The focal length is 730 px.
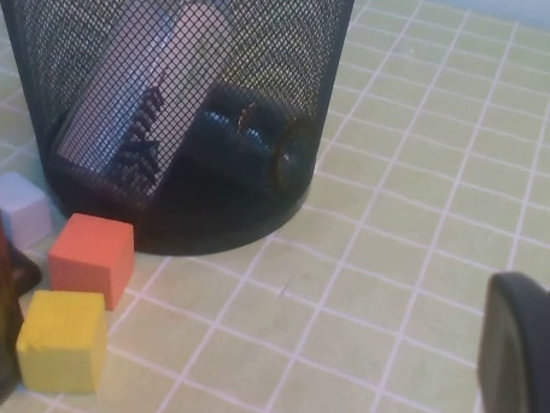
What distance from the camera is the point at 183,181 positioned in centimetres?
43.2

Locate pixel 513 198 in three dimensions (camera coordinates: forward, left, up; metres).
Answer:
(0.533, -0.172, 0.006)

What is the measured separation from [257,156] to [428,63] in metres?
0.305

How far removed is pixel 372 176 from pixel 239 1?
0.713 feet

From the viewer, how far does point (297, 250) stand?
1.560 ft

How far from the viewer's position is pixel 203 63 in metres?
0.378

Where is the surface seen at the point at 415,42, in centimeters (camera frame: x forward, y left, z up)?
(71.1, -13.6, 15.9)

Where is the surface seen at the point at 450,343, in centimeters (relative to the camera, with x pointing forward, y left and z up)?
(42.6, -10.1, -7.9)

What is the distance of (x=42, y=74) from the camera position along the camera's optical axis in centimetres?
41.1

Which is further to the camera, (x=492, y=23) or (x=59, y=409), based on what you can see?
(x=492, y=23)

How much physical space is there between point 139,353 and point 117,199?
95 mm

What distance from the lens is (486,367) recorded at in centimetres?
12.3

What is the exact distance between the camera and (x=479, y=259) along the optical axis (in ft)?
1.584

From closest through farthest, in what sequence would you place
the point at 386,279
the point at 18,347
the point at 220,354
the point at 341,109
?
the point at 18,347, the point at 220,354, the point at 386,279, the point at 341,109

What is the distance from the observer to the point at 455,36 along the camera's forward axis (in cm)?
72.5

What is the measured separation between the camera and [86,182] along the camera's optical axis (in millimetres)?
445

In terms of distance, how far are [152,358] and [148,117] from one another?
5.19 inches

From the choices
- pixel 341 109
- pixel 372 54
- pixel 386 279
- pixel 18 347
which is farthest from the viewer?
pixel 372 54

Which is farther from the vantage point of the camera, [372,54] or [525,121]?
[372,54]

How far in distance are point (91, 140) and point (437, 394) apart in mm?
240

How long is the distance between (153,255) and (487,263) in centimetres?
21.6

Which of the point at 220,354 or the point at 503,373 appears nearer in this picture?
the point at 503,373

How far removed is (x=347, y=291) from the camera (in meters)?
0.452
